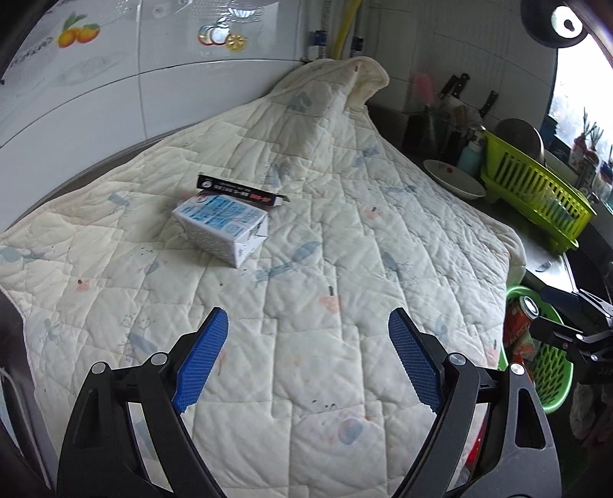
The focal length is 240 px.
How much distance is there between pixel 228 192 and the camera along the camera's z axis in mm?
289

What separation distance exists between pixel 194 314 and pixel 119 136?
0.271 meters

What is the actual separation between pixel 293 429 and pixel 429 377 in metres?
0.134

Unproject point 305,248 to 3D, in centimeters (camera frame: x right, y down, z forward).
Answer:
(-0.4, 0.1, 29.0)

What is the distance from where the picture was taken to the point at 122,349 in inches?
6.38

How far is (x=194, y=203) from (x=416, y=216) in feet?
1.121

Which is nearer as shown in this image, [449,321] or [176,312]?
[176,312]

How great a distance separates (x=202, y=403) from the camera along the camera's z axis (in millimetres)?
148

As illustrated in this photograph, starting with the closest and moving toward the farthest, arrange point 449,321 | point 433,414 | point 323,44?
point 433,414
point 449,321
point 323,44

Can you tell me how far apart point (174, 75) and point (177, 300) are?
1.044 feet

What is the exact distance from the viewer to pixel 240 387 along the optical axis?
0.165 metres

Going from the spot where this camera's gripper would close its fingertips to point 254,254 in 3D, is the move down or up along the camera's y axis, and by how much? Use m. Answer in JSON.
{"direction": "up", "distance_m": 0.027}

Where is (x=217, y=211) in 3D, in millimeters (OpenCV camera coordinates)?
(-108, -43, 264)

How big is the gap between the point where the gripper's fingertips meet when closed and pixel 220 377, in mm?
112

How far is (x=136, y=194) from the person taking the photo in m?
0.267

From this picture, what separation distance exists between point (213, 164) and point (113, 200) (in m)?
0.175

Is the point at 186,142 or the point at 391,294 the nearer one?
the point at 391,294

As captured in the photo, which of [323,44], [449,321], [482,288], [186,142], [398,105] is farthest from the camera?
[398,105]

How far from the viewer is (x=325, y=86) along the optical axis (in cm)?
35.7

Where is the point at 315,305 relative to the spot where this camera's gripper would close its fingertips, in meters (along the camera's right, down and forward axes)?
(0.007, 0.024, 0.103)

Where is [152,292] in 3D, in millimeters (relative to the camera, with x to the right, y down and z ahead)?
(-172, 50, 217)

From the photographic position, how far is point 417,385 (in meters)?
0.074

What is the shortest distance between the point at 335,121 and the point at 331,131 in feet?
0.070

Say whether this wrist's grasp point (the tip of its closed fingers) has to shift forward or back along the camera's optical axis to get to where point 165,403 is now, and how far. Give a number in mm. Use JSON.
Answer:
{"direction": "back", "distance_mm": 83}

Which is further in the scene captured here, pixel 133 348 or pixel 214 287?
pixel 214 287

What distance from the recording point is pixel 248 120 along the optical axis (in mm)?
366

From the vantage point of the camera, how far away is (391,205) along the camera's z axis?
39.1cm
